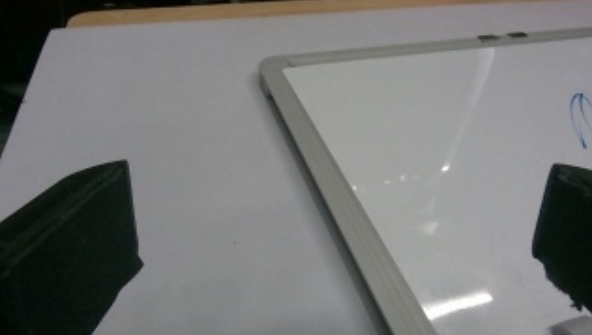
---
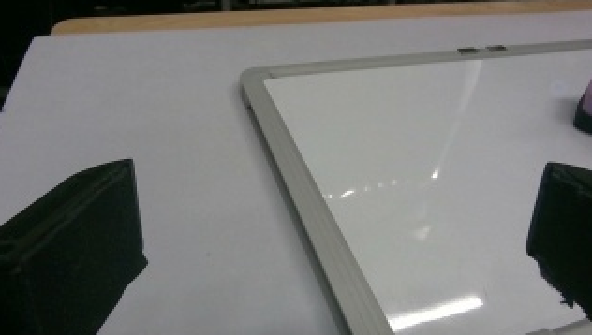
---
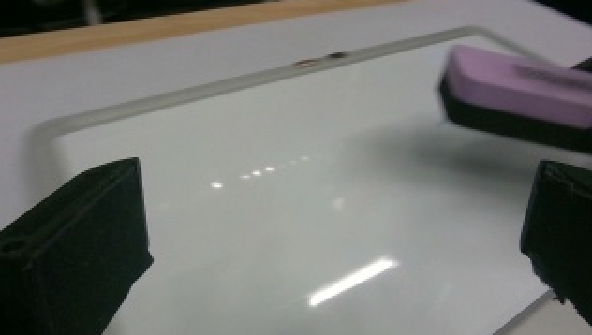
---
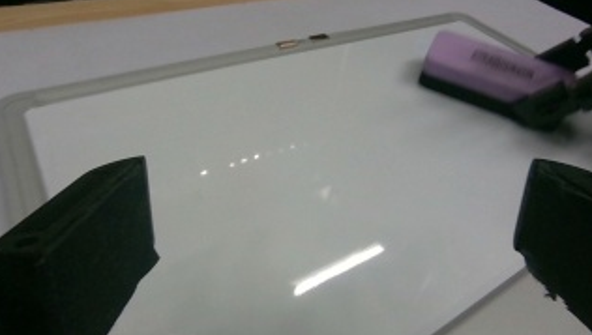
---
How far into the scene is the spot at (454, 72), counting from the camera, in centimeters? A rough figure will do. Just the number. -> 31
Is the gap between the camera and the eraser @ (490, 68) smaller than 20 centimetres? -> Nope.
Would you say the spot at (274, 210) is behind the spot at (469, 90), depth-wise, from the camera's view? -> Nope.
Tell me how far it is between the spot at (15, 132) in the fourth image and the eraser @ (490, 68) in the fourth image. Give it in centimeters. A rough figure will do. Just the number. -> 32
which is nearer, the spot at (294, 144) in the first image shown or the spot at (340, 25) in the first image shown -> spot at (294, 144) in the first image shown
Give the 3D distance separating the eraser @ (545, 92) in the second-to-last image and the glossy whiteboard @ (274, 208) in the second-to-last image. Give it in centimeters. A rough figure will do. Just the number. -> 15
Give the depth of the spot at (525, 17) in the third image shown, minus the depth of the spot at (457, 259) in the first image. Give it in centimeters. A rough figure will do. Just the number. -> 33
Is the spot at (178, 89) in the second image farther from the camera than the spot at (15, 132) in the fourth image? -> Yep.
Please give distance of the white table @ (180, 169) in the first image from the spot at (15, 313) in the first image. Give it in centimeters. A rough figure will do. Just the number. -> 18
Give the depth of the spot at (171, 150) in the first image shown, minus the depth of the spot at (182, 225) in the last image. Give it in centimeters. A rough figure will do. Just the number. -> 4
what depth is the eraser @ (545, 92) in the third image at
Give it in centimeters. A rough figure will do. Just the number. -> 20
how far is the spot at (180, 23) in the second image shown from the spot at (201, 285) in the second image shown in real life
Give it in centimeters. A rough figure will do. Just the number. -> 36
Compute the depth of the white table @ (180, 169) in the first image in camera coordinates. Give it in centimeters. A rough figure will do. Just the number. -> 24
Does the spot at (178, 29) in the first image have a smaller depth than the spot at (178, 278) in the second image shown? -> Nope.
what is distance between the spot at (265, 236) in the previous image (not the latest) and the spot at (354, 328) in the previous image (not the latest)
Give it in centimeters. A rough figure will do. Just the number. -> 6
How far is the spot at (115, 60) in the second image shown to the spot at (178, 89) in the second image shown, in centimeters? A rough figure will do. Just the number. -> 8
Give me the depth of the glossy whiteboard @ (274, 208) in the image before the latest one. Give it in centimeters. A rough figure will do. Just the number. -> 23
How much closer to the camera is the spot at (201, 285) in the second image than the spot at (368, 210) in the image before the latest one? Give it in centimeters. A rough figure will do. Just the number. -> 5
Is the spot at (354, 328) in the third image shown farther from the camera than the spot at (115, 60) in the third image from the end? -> Nope.
